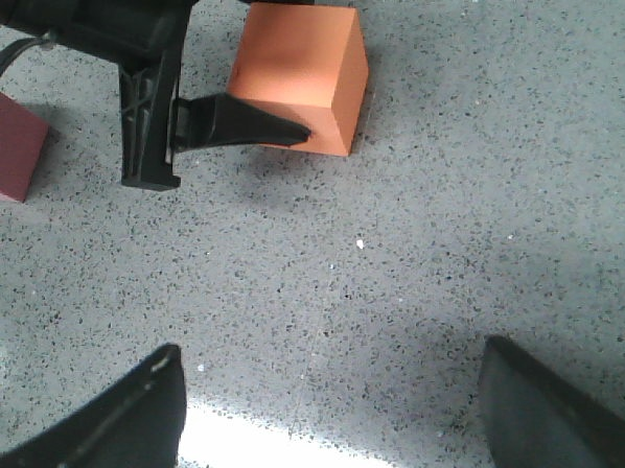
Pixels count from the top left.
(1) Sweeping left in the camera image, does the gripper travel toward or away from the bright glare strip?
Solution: toward
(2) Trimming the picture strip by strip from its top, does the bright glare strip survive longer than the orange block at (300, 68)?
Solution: yes
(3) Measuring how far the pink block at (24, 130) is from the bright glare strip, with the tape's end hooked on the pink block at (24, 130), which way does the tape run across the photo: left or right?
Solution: right
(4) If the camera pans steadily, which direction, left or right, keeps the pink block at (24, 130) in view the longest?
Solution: left
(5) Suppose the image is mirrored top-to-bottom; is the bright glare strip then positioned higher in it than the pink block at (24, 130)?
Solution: yes
